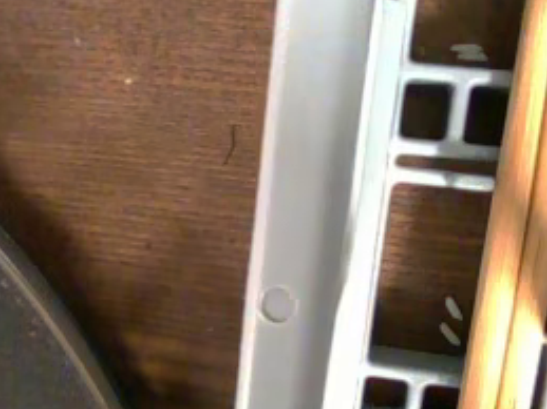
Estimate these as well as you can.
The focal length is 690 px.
The camera's distance to the point at [60, 17] is greater than its distance to the point at [393, 123] by 3.3 cm.
As the crow flies, the point at [393, 123] to the point at [1, 235] is 9.9 cm.
By my estimate, the point at [347, 220] is 7.4 cm from the camera.
Of the pair the point at [415, 211] and the point at [294, 391], the one farther out is the point at [415, 211].
In camera coordinates, the point at [1, 235] has a depth of 16.9 cm.
